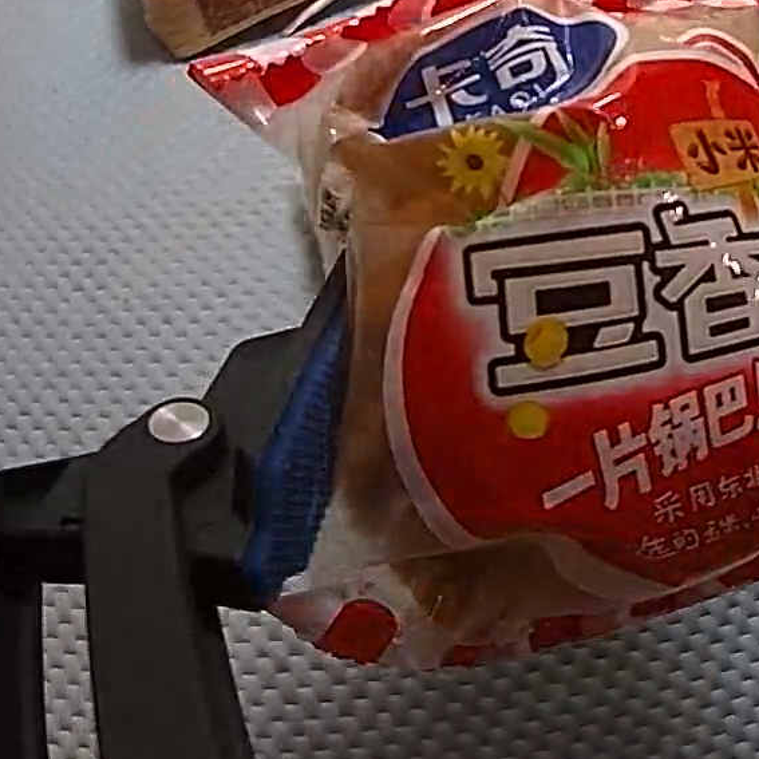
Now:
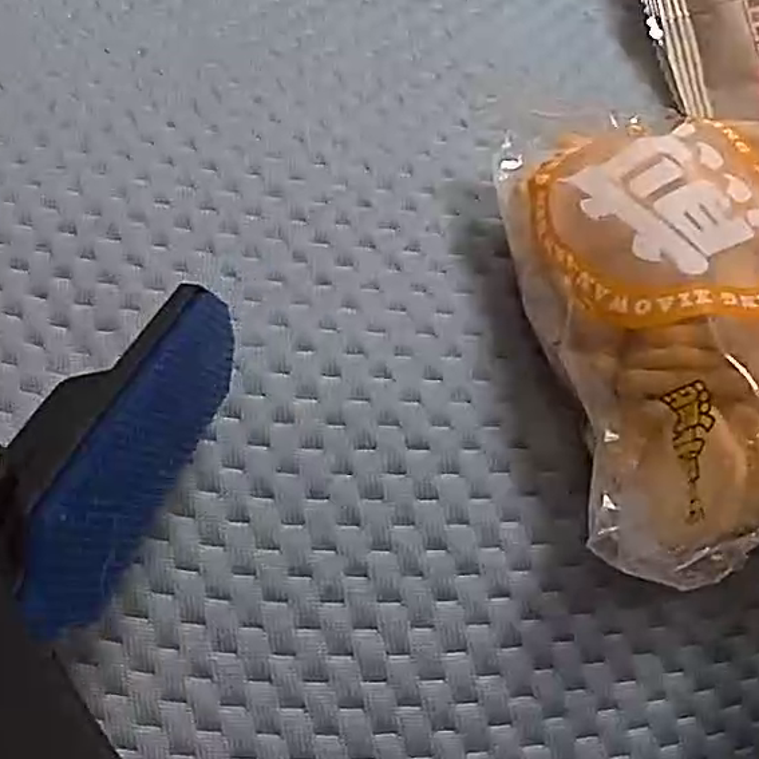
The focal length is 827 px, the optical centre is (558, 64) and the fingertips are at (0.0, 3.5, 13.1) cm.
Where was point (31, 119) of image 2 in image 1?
[53, 190]
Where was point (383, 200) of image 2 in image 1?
[256, 202]
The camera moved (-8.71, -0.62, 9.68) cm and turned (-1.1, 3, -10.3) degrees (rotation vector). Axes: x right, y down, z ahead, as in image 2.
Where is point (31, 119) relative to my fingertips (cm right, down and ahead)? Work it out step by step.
Match in image 1: (53, 190)
Lens distortion: too large to triangulate
Depth by eye: about 13.7 cm
Right of the camera: about -10.3 cm
Down from the camera: about 1.1 cm
Offset = (right, down, depth) - fingertips = (-10.3, 1.1, 13.7) - (0.0, 3.5, 13.1) = (-10.3, -2.4, 0.6) cm
Between the fingers? no
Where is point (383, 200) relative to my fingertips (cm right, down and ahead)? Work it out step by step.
Match in image 1: (256, 202)
Lens distortion: too large to triangulate
Depth by eye: about 15.5 cm
Right of the camera = (x - centre x) * depth / focal length = (383 - 558) * 15.5 / 827 = -3.3 cm
Down from the camera = (y - centre y) * depth / focal length = (200 - 64) * 15.5 / 827 = 2.5 cm
Offset = (right, down, depth) - fingertips = (-3.3, 2.5, 15.5) - (0.0, 3.5, 13.1) = (-3.3, -1.0, 2.4) cm
Between the fingers? no
